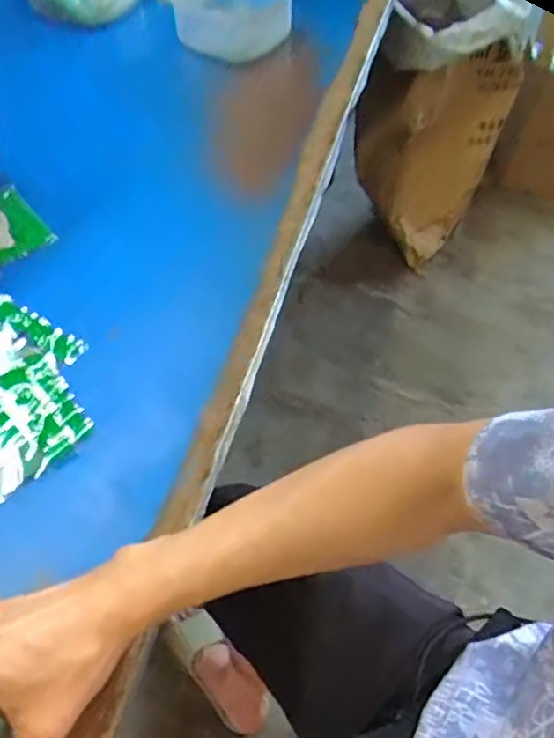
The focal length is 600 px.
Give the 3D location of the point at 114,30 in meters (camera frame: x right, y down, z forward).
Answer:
(-0.297, -0.618, 1.083)

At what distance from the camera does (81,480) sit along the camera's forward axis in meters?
0.483

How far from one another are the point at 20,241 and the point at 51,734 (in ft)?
1.592

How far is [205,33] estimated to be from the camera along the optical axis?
1.024 metres

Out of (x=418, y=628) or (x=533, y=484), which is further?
(x=418, y=628)

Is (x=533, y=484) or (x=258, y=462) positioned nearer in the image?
(x=533, y=484)

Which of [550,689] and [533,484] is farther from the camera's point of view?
[550,689]

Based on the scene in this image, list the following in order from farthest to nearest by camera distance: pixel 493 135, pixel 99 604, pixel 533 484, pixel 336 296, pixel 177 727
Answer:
pixel 493 135 > pixel 336 296 > pixel 177 727 > pixel 99 604 > pixel 533 484

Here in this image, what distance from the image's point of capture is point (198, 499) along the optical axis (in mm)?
498

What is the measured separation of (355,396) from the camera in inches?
57.21

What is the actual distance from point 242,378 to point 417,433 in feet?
0.693

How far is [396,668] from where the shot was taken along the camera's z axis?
60.3 cm

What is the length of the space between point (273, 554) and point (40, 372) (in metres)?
0.275

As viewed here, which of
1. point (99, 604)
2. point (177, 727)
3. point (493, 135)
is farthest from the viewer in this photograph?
point (493, 135)

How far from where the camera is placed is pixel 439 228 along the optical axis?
1957 millimetres

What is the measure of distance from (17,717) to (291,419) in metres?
1.033

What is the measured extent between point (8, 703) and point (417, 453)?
284 millimetres

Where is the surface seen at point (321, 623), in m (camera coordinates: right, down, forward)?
(0.048, 0.272, 0.639)

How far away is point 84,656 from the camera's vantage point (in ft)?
1.132

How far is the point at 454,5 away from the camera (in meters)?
2.456

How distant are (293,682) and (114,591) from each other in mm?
384

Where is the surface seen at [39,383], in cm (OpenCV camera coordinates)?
(-20.9, 1.3, 52.3)

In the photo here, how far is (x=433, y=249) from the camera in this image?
202.2cm
